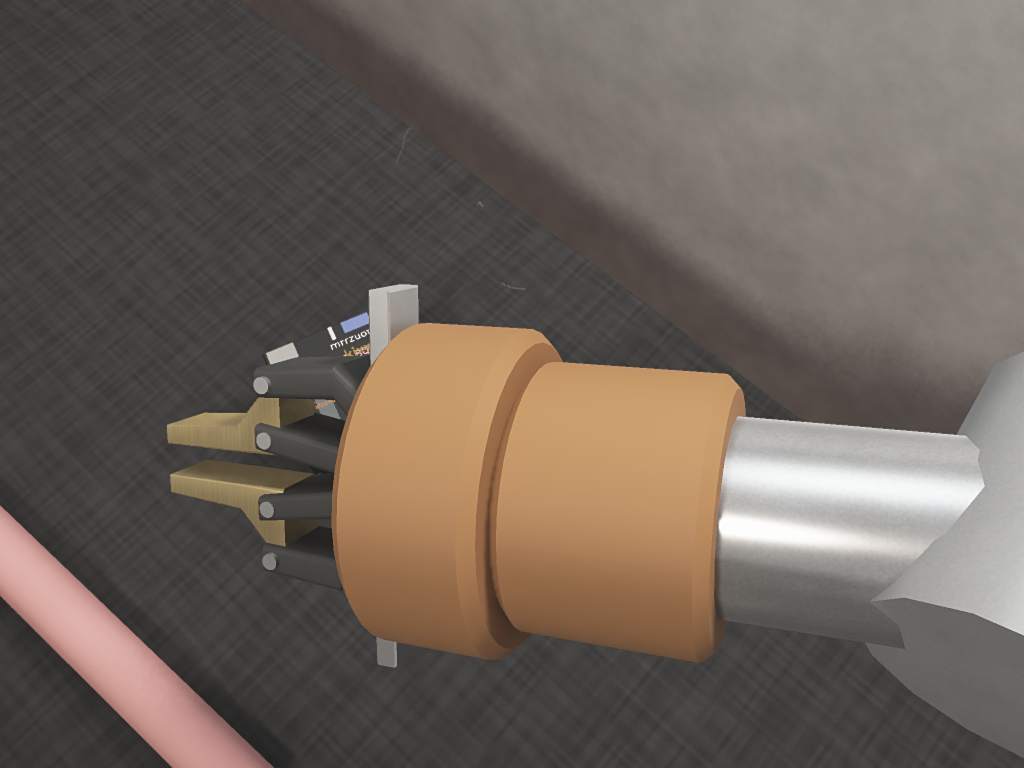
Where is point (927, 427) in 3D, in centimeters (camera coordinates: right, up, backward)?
(36.3, -3.8, -80.4)

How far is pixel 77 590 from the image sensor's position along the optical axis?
0.384 meters

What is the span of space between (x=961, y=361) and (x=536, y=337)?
59.4 centimetres

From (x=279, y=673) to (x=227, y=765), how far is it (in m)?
0.046

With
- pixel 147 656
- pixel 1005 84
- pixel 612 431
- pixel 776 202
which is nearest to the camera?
pixel 612 431

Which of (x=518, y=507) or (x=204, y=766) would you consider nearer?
(x=518, y=507)

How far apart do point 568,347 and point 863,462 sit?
0.271 metres

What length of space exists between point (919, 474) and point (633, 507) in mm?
58

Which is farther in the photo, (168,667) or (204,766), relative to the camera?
(168,667)

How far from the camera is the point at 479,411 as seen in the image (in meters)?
0.201

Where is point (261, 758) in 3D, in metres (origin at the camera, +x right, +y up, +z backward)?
(-0.098, -0.147, -0.361)

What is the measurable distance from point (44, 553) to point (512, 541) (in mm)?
280

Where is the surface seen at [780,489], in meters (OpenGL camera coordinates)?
(0.056, -0.022, -0.192)

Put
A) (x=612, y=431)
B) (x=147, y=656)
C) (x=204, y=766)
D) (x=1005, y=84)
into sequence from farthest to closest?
1. (x=1005, y=84)
2. (x=147, y=656)
3. (x=204, y=766)
4. (x=612, y=431)

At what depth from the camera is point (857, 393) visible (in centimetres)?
84.2

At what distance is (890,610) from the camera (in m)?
0.184

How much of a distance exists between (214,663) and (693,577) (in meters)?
0.273

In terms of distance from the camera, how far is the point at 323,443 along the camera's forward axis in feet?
0.786

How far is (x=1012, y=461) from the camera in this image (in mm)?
181

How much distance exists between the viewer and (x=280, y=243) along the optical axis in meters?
0.482

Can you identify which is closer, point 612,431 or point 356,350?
point 612,431

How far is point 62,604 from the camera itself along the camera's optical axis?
0.376m

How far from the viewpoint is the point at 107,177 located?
0.499 m
